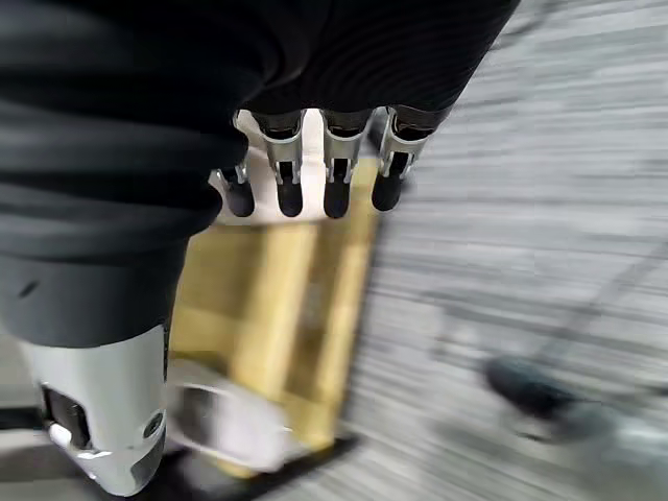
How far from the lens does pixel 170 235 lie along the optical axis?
0.194 feet

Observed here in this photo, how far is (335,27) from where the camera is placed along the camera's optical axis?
0.060m

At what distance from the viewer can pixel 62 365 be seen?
62mm

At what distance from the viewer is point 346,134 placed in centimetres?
13.2

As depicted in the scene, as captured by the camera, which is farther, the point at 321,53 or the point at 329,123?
the point at 329,123

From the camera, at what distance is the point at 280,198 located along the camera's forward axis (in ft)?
0.596

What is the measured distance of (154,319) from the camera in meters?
0.068

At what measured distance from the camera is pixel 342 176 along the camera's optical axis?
0.163 meters

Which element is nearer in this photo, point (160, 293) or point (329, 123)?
point (160, 293)

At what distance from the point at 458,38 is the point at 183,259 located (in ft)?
0.235

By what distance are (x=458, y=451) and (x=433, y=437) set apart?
0.050m

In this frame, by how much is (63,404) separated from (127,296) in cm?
2.9

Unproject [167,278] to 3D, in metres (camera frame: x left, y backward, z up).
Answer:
(0.030, -0.066, -0.002)

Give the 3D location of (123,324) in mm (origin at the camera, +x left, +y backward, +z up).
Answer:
(37, -63, -11)

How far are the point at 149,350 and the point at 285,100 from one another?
6.6cm

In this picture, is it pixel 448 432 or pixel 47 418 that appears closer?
pixel 47 418

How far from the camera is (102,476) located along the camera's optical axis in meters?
0.089

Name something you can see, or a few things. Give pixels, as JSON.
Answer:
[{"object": "bottom shelf", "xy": [282, 303]}]
